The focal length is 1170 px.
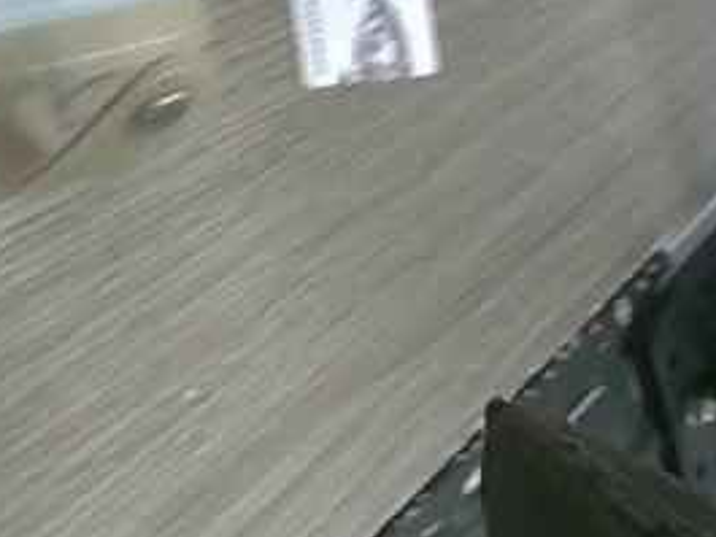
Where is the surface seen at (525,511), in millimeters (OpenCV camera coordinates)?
(18, 28, 137)

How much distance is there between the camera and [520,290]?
33.9cm

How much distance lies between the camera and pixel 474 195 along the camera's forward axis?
1.057 ft

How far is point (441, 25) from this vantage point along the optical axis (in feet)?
1.036

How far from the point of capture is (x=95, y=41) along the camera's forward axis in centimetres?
21.3

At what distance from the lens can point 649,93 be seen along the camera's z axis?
1.345 feet

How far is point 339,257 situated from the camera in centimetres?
27.6

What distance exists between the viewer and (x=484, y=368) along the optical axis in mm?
322

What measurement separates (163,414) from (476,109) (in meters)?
0.139

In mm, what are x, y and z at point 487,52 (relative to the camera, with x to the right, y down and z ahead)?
(34, -59, 333)

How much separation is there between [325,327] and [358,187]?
3.6 cm

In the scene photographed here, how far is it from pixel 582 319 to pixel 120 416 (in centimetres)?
18.3

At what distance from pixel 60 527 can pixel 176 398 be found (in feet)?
0.123

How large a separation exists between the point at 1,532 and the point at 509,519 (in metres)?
0.098

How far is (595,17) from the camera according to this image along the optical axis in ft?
1.258

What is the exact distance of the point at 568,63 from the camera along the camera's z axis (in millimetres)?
369

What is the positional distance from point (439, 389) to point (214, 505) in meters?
0.084

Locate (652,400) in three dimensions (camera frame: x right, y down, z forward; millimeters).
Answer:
(91, 42, 390)
